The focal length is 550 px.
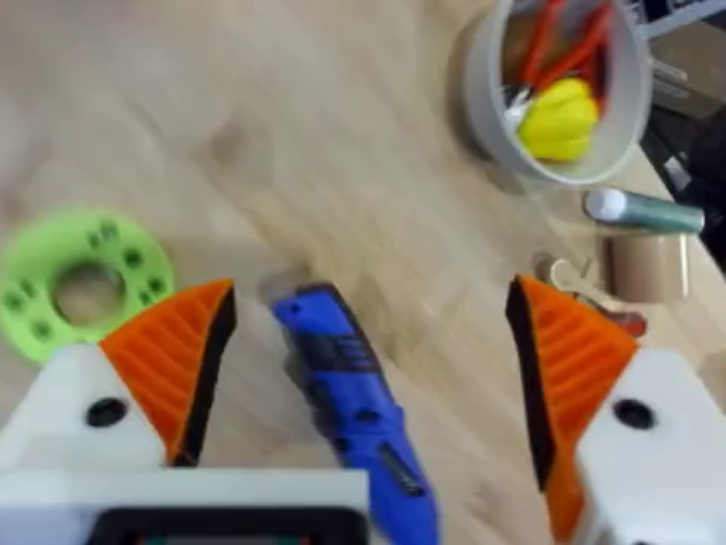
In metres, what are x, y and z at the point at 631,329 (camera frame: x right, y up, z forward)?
(0.240, -0.051, 0.498)

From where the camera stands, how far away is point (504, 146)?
0.38 metres

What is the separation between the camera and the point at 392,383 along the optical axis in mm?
408

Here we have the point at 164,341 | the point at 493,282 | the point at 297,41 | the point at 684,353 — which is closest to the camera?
the point at 164,341

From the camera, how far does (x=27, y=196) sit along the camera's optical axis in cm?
29.8

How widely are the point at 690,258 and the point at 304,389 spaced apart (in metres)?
0.43

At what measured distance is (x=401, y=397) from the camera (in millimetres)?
413

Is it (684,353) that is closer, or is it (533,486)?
(533,486)

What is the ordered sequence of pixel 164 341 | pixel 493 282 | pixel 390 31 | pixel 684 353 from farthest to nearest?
pixel 684 353
pixel 493 282
pixel 390 31
pixel 164 341

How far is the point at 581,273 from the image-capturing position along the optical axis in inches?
19.33

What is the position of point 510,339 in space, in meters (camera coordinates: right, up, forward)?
(0.122, -0.056, 0.459)

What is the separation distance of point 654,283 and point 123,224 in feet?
1.36

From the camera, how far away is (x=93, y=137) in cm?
31.0

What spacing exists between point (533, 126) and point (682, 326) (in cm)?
30.3

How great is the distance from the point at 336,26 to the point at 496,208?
186 millimetres

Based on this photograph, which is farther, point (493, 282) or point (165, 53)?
point (493, 282)

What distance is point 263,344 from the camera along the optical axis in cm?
36.3

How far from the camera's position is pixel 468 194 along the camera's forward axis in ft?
1.43

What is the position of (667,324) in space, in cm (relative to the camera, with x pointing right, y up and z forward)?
(30.3, -5.2, 55.3)

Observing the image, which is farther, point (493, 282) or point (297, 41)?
point (493, 282)

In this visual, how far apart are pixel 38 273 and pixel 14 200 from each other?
45 millimetres

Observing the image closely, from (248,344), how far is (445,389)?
0.16 metres

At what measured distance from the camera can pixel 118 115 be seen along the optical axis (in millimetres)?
315
